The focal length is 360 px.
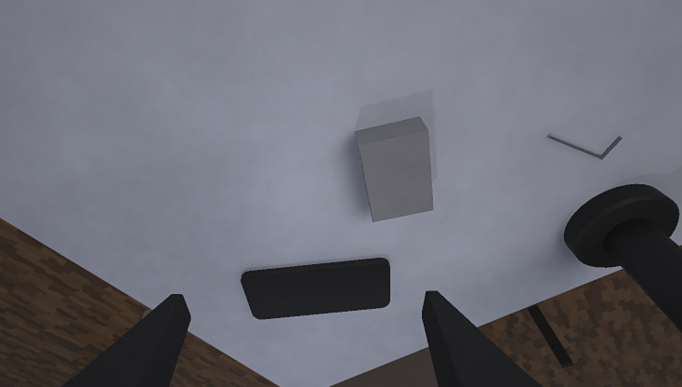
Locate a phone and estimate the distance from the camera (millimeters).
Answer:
(318, 288), 380 millimeters

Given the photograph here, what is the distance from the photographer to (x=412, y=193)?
29.5cm

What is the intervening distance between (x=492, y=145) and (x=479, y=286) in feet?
0.59

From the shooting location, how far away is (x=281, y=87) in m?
0.26

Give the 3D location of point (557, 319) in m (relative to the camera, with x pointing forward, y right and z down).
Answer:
(2.030, 1.173, 0.683)

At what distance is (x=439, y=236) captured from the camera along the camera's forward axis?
36.1 cm

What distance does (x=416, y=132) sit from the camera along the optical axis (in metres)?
0.27

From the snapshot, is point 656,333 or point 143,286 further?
point 656,333

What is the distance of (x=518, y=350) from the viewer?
86.01 inches

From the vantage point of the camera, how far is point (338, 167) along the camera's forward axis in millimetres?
306

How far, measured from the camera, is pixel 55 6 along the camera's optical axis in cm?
21.9

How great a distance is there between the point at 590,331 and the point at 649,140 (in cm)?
229.1

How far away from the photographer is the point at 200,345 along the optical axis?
1.94 m

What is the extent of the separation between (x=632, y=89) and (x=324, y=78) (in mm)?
234

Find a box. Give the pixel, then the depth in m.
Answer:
[396, 168], 0.280 m

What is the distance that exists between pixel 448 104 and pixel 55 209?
347 mm

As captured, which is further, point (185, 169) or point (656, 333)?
point (656, 333)

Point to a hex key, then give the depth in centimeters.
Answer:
[584,150], 31.3 centimeters

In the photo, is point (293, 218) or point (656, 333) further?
point (656, 333)

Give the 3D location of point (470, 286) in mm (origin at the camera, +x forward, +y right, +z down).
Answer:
(409, 143, 103)
